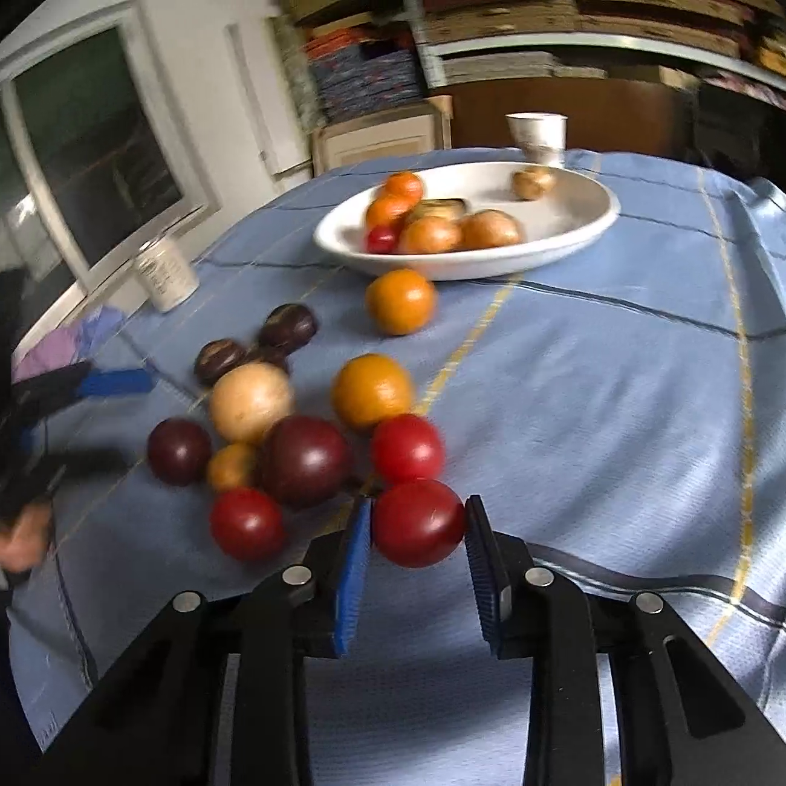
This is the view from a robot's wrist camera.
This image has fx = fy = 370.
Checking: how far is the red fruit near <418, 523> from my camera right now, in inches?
4.3 in
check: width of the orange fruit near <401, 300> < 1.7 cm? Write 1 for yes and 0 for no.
0
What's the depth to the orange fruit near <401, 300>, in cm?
19.6 cm
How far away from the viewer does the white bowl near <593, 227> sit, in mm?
198 mm
